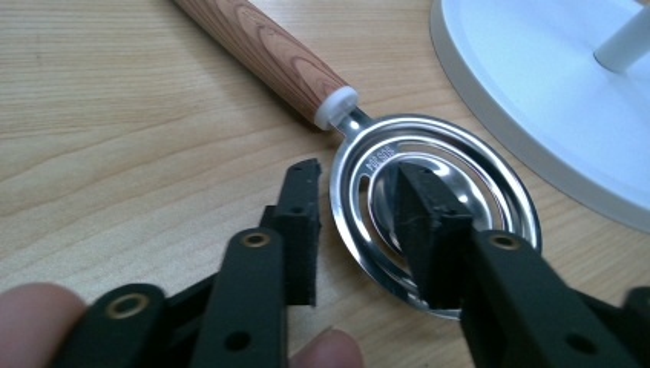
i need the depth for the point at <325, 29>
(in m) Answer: 0.162 m
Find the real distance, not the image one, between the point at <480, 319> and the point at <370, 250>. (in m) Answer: 0.035 m
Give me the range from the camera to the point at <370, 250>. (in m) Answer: 0.096 m
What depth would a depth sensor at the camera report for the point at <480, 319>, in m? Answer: 0.067 m
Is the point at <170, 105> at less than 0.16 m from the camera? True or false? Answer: true
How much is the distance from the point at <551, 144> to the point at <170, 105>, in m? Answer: 0.152 m
